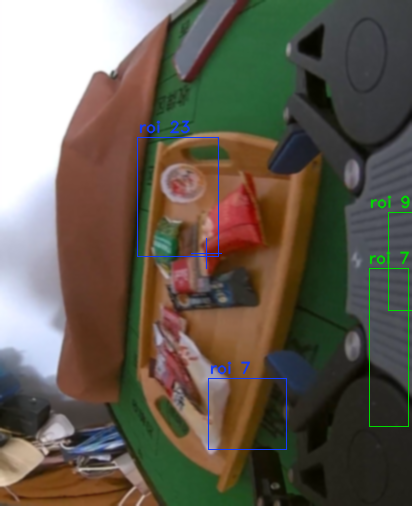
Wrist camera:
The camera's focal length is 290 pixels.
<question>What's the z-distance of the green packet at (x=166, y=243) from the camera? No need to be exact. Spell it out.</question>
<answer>Fourteen inches</answer>
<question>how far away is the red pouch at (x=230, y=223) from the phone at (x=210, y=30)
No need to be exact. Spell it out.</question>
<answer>Eleven inches</answer>
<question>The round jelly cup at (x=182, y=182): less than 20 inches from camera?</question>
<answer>Yes</answer>
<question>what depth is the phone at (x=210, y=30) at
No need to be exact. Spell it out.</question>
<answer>Twelve inches</answer>
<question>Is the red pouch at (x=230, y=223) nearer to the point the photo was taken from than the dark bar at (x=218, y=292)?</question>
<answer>Yes</answer>
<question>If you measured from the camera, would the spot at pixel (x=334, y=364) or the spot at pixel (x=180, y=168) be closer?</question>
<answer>The spot at pixel (x=334, y=364)</answer>
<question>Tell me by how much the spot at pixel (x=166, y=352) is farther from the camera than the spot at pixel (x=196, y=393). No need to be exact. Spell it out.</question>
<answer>Two inches</answer>
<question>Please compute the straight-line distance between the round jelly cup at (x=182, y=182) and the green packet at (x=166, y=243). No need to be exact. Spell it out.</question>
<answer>Three inches</answer>
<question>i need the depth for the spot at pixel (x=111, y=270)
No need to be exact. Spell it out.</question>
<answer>Twenty-two inches</answer>
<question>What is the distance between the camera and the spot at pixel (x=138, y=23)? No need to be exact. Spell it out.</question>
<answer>Thirty-three inches</answer>
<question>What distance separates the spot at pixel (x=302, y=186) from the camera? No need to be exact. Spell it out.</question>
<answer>Eight inches</answer>
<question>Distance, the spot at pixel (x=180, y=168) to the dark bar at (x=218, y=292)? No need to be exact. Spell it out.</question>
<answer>Six inches</answer>
